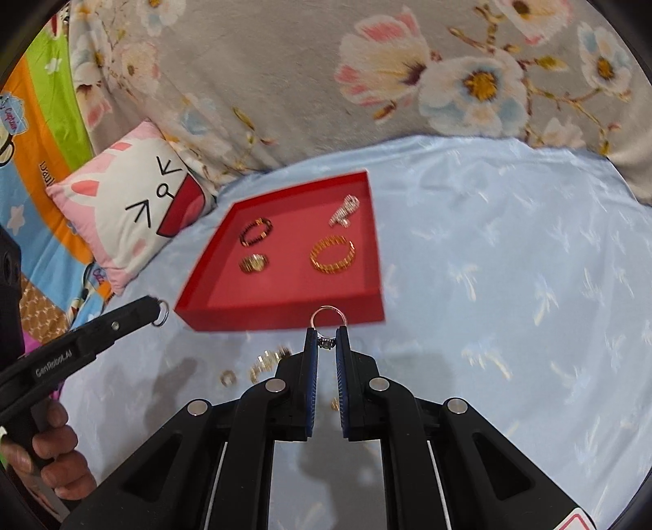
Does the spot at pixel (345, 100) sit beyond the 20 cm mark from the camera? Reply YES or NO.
YES
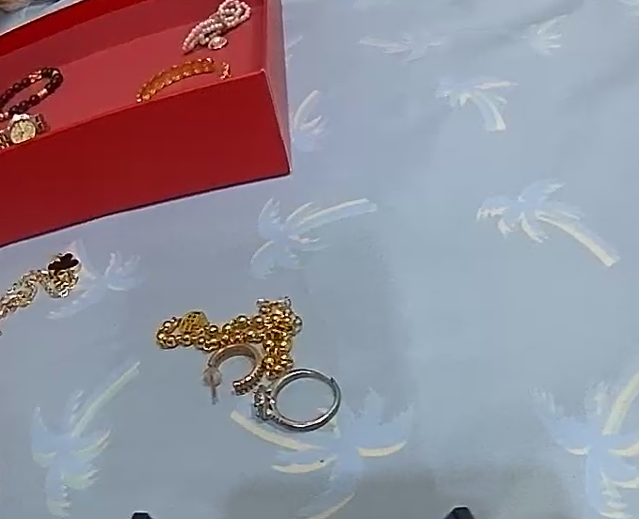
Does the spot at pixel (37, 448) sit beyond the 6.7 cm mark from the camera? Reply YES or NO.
YES
